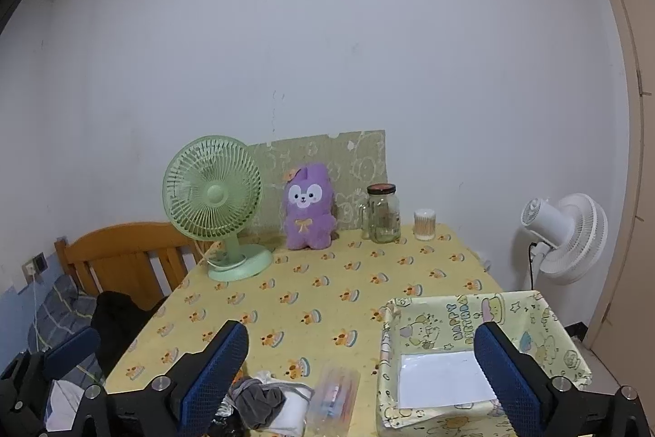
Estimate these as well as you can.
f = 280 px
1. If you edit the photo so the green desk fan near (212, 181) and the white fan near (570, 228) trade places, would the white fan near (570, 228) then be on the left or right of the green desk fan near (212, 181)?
Left.
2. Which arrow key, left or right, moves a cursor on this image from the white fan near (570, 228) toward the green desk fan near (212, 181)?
Left.
